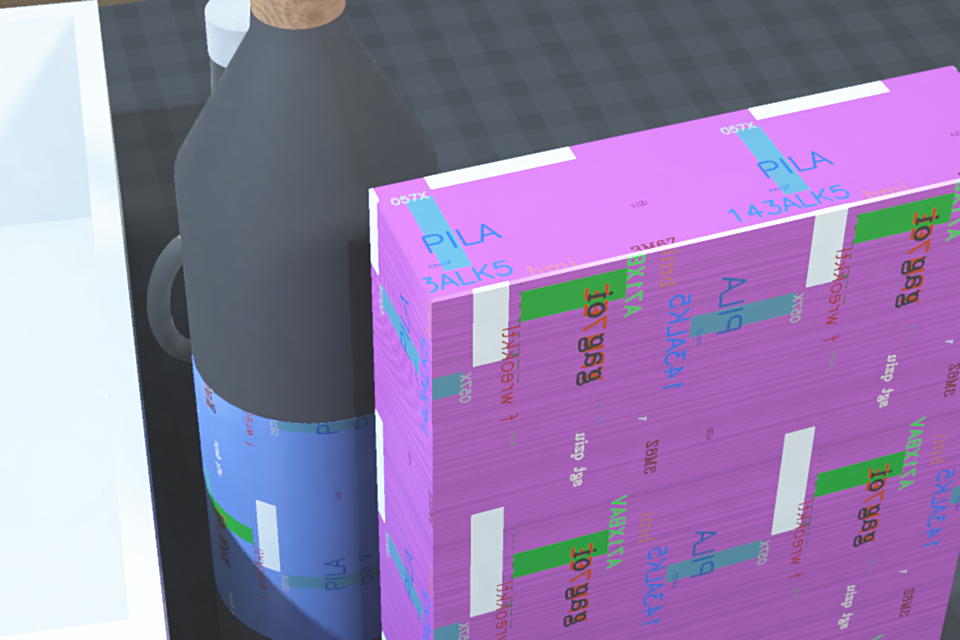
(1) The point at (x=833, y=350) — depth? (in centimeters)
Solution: About 68 cm.
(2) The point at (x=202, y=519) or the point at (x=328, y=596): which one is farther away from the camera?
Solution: The point at (x=202, y=519).
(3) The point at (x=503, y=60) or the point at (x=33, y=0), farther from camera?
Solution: The point at (x=33, y=0).
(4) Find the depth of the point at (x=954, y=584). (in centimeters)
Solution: About 89 cm.
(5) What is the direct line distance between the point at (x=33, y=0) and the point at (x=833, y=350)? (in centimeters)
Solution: About 231 cm.
